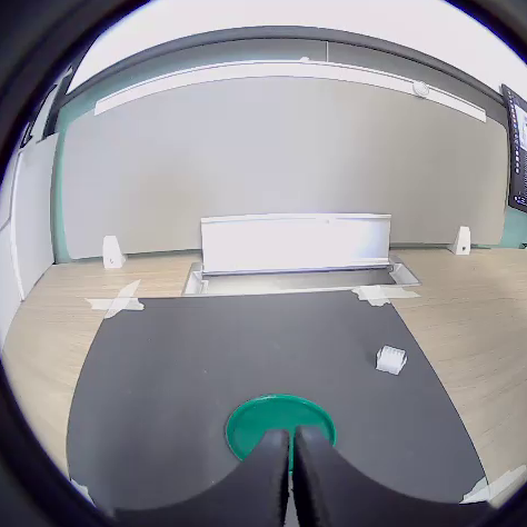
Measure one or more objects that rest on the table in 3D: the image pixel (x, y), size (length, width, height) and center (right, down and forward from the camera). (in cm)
- white plastic block: [390, 359]; [2.9, 1.2, 2.3]; [12.1, 9.6, 27.5] cm

